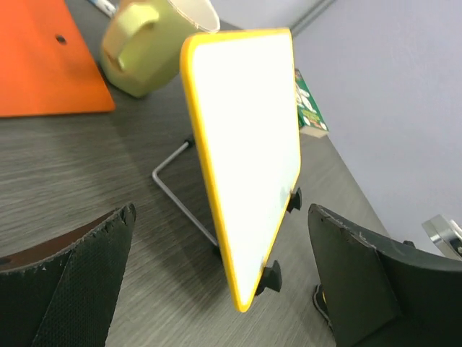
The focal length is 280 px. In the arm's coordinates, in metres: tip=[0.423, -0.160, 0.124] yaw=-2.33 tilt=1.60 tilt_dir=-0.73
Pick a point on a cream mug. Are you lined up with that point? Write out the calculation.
Cream mug: pixel (148, 30)
Spot straight below the gripper: (129, 274)
Offset right in the image ≈ -0.068 m, ignoring height (the point only appears right of the landing spot because of the viewpoint)
Offset up in the image ≈ 0.156 m
Image right, in the arm's axes = (cos(yaw), sin(yaw)) = (cos(-2.33), sin(-2.33)) = (-0.688, -0.725)
Image up, in the arm's axes = (-sin(yaw), cos(yaw)) = (0.725, -0.688)
Move = offset right * image right + offset up * image up = -0.068 * (-0.688, -0.725) + 0.156 * (0.725, -0.688) = (0.160, -0.058) m
Goal = tip + move = (0.423, -0.160) + (0.160, -0.058) = (0.583, -0.218) m
Distance to move = sqrt(0.160^2 + (-0.058)^2) = 0.170 m
Lined up (within 0.02 m)? 0.170 >= 0.02, so no
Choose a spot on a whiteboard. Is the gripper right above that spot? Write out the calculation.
Whiteboard: pixel (236, 72)
Spot straight below the gripper: (129, 274)
Offset right in the image ≈ -0.007 m, ignoring height (the point only appears right of the landing spot because of the viewpoint)
Offset up in the image ≈ 0.108 m
Image right, in the arm's axes = (cos(yaw), sin(yaw)) = (cos(-2.33), sin(-2.33)) = (-0.688, -0.725)
Image up, in the arm's axes = (-sin(yaw), cos(yaw)) = (0.725, -0.688)
Move = offset right * image right + offset up * image up = -0.007 * (-0.688, -0.725) + 0.108 * (0.725, -0.688) = (0.083, -0.069) m
Goal = tip + move = (0.423, -0.160) + (0.083, -0.069) = (0.506, -0.229) m
Distance to move = sqrt(0.083^2 + (-0.069)^2) = 0.108 m
Lined up (within 0.02 m)? 0.108 >= 0.02, so no
